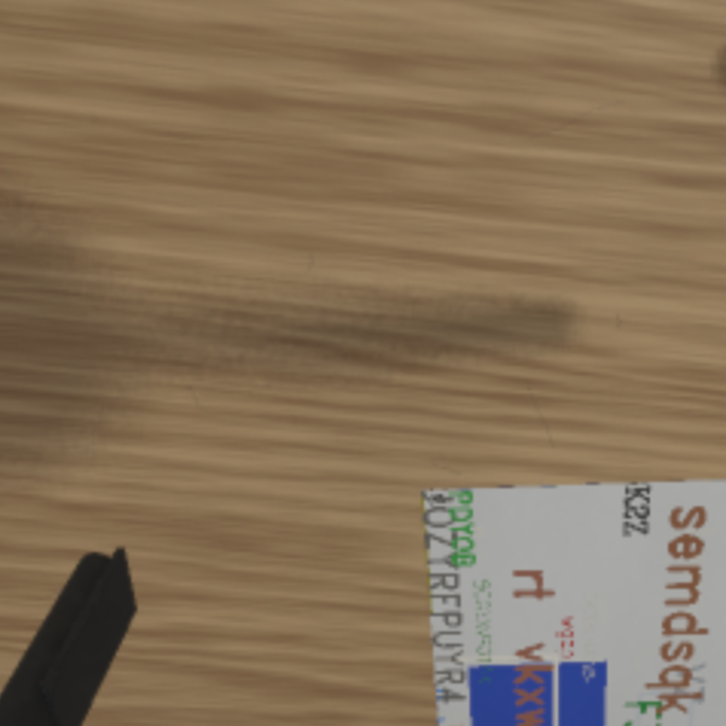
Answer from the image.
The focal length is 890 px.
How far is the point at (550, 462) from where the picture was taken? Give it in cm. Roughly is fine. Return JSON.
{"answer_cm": 22}

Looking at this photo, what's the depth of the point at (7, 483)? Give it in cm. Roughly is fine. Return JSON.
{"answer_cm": 24}

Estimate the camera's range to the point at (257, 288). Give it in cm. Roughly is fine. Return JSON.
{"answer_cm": 21}

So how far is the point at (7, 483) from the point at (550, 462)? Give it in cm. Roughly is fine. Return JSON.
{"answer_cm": 14}

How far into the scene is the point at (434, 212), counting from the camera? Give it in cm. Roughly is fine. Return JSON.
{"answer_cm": 19}

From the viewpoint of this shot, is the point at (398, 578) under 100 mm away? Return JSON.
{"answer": false}

